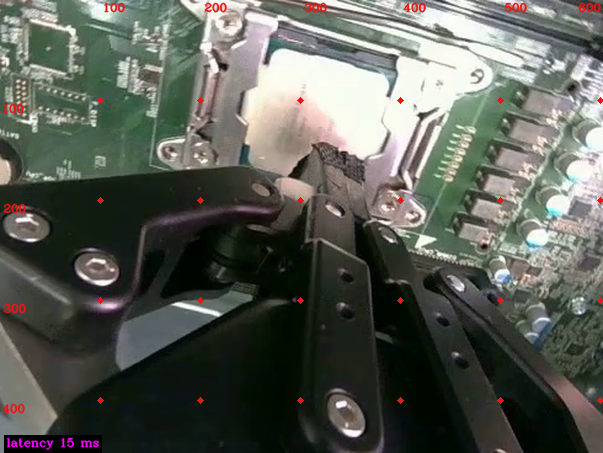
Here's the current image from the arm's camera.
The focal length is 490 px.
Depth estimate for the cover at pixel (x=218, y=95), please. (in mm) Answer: 159
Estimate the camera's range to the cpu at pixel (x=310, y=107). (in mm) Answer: 158
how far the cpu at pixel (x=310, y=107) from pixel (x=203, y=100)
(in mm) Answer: 36
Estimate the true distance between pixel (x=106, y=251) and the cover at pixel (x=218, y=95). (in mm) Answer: 98
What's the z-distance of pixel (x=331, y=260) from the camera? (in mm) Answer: 95
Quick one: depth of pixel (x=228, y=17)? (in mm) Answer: 147
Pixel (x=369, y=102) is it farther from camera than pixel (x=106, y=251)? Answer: Yes.
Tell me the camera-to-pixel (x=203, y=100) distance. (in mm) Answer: 160
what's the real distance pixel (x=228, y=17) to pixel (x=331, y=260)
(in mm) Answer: 92
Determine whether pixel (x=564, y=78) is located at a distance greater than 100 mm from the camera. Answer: Yes.
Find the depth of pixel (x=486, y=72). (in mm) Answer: 157
